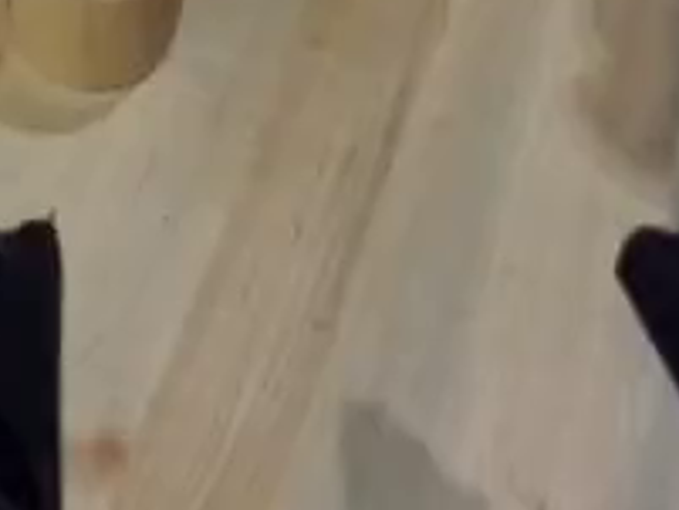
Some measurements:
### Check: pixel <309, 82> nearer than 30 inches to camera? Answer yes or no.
yes

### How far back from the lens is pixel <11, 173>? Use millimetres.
About 393 millimetres.

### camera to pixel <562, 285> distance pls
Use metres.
Maybe 0.428 metres.

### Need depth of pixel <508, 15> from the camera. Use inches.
The depth is 18.3 inches.

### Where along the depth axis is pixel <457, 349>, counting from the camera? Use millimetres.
It's roughly 410 millimetres from the lens.

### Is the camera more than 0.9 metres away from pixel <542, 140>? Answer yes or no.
no

